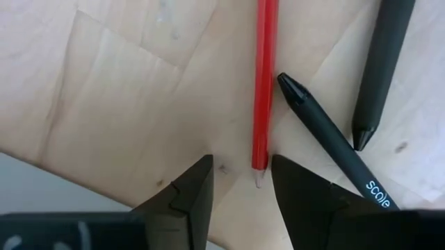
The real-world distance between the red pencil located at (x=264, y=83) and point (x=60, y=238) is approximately 2.9 inches.
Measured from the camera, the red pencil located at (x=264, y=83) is 3.3 inches away.
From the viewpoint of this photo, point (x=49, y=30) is 3.2 inches away.
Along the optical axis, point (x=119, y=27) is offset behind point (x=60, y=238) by 1.7 inches.
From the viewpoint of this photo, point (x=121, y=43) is 3.2 inches away.
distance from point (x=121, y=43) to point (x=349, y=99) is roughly 3.5 inches
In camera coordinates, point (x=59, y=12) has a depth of 3.1 inches.
